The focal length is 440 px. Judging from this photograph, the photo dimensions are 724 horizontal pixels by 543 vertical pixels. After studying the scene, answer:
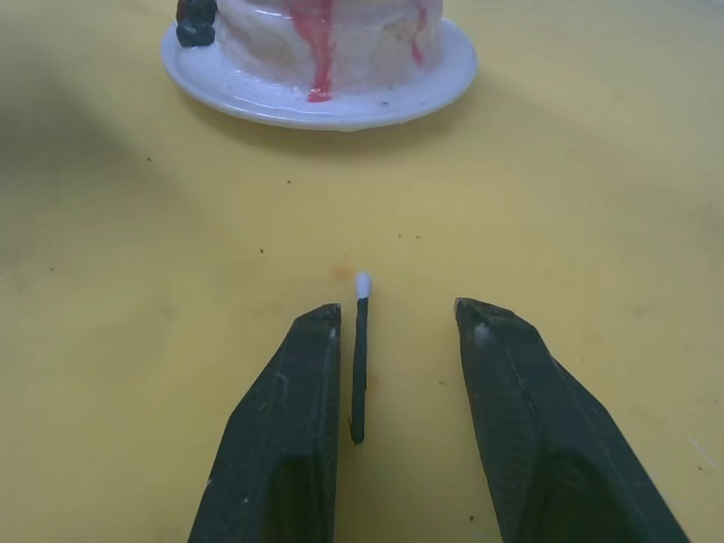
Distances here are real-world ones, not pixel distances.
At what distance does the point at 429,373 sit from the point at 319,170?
7.6cm

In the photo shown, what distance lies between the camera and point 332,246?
0.400 ft

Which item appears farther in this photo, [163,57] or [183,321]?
[163,57]

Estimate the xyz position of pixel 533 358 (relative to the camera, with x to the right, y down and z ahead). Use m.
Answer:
(0.027, 0.014, 0.071)

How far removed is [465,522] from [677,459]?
49mm

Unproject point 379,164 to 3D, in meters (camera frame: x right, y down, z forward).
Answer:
(0.006, -0.034, 0.146)

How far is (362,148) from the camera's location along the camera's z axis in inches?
5.93

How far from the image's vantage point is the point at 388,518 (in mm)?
79

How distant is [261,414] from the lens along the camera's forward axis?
0.213ft

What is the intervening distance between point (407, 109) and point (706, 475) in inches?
4.72

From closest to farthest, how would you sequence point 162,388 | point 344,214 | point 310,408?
1. point 310,408
2. point 162,388
3. point 344,214

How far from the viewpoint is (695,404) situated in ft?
0.328

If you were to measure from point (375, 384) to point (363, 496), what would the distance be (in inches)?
0.90

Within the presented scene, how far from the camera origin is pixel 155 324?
102 millimetres

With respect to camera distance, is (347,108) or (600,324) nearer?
(600,324)

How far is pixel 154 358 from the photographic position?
0.319 feet

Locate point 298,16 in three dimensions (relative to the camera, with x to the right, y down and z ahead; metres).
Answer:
(-0.019, -0.074, 0.130)

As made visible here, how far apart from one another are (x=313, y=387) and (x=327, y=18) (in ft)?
0.362

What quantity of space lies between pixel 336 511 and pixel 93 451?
0.048m

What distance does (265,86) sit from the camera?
14.6 centimetres

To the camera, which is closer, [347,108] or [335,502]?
[335,502]

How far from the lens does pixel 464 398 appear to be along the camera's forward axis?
0.096m

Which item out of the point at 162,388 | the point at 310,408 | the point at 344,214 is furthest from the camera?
the point at 344,214
